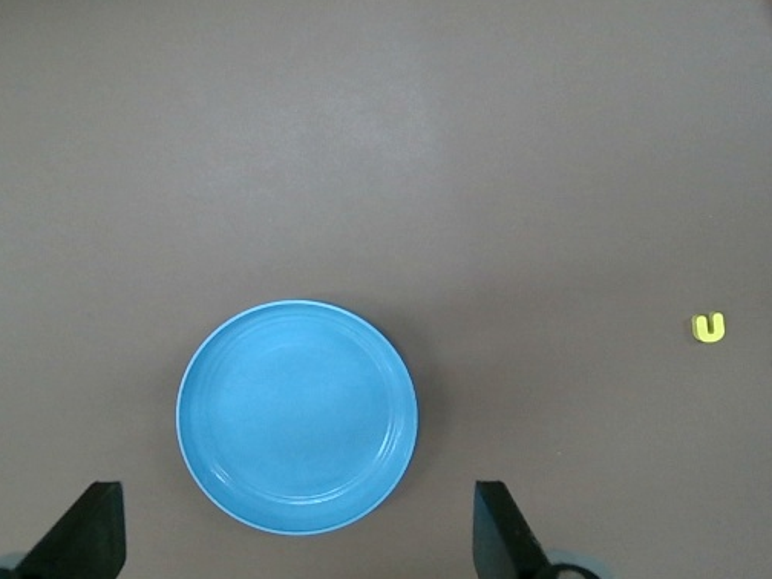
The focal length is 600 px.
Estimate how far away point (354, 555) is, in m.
0.522
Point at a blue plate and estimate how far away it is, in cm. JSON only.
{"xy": [297, 415], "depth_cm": 50.5}
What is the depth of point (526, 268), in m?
0.502
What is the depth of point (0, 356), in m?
0.507
